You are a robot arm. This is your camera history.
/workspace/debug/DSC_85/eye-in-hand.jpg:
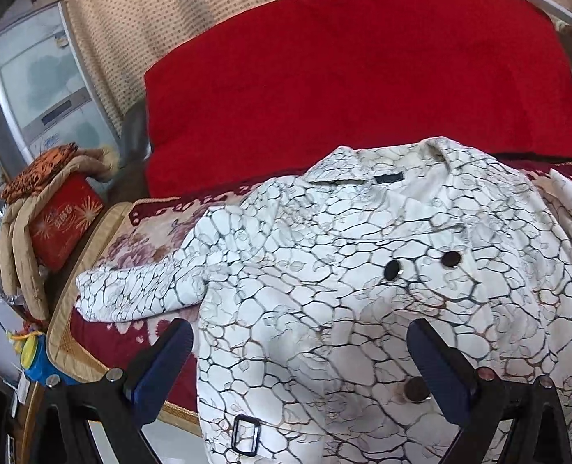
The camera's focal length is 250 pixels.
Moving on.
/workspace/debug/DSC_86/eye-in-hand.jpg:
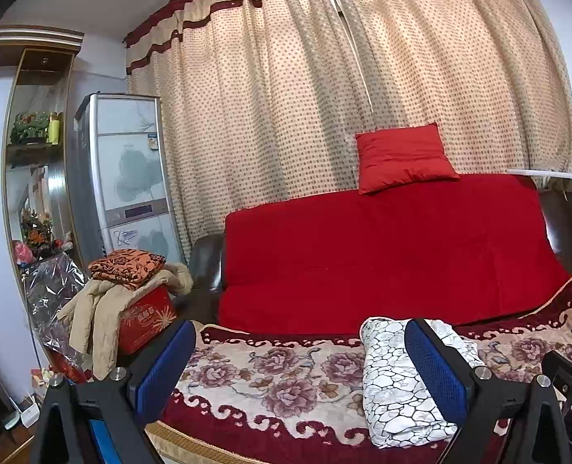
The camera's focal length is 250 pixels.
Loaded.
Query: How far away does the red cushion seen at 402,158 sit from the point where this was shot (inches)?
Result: Around 35.2 inches
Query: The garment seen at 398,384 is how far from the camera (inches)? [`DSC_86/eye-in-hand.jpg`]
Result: Around 14.5 inches
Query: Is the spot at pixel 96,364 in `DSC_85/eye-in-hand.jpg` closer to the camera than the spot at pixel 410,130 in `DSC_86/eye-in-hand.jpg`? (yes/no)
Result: Yes
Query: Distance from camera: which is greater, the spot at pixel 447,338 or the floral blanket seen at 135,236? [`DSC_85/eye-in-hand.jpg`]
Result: The floral blanket seen at 135,236
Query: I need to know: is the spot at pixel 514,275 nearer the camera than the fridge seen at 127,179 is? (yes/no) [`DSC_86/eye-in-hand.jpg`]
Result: Yes
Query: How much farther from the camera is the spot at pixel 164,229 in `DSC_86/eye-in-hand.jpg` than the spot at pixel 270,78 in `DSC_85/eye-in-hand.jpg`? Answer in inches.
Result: 30.5 inches
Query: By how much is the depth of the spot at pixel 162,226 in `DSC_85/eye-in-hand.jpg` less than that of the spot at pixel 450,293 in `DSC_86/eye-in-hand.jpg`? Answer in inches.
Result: 4.2 inches
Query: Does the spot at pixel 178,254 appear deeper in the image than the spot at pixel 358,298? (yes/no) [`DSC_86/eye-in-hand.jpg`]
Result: Yes
